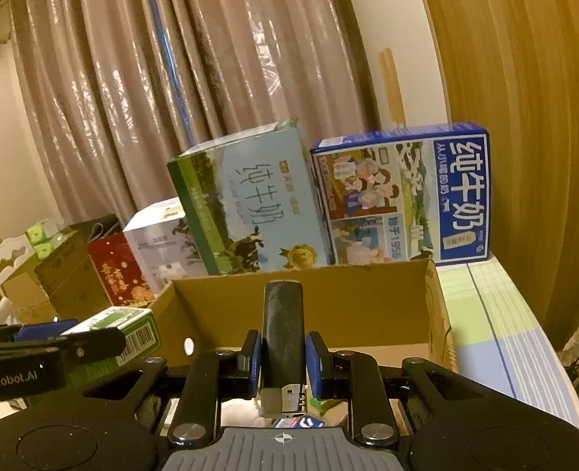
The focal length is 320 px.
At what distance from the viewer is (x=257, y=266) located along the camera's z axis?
52.4 cm

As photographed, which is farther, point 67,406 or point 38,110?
point 38,110

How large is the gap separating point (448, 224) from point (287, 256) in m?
0.27

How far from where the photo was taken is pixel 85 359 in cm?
13.9

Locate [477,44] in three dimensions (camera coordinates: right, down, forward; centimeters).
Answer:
(33.1, -34.6, 42.3)

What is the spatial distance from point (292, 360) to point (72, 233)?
4.695ft

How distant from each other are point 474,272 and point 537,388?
0.25m

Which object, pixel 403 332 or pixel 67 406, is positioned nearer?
pixel 67 406

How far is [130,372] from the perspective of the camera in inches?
3.03

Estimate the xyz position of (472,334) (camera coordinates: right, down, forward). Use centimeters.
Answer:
(24.3, 12.6, 36.1)

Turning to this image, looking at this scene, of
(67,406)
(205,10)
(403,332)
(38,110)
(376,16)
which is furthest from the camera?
(38,110)

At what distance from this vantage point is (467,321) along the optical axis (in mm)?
383

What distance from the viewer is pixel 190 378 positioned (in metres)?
0.08

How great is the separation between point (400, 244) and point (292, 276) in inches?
9.22

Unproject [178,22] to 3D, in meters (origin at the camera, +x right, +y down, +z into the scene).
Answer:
(-0.480, -0.957, 1.130)

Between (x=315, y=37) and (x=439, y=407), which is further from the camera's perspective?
(x=315, y=37)

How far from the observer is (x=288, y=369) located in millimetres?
121

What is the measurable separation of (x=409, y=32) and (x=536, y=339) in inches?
24.34

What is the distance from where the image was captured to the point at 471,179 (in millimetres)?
434

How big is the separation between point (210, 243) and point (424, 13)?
553 mm

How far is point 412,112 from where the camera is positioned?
721mm

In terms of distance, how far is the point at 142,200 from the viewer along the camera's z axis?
4.934 feet

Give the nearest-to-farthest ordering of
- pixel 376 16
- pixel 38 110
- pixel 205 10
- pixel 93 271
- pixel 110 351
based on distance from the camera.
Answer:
pixel 110 351 < pixel 376 16 < pixel 205 10 < pixel 93 271 < pixel 38 110
